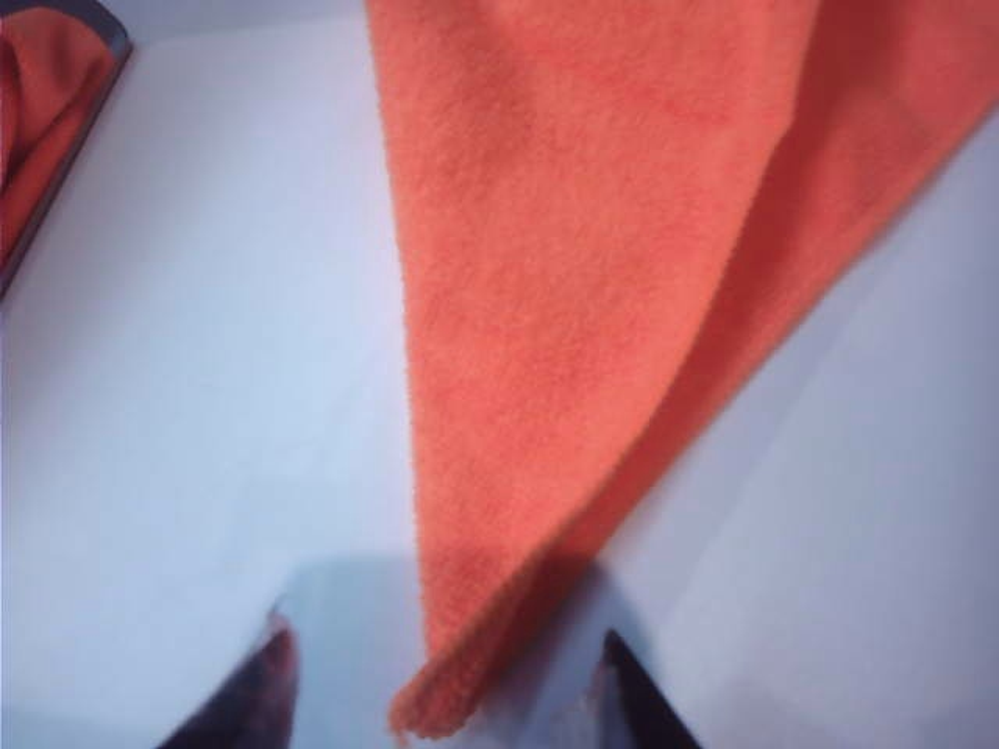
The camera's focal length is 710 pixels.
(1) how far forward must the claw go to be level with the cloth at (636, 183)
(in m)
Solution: 0.109 meters
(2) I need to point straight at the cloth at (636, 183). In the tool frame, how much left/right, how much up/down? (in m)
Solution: Right 0.038 meters, up 0.037 meters
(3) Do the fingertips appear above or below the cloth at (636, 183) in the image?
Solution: Below
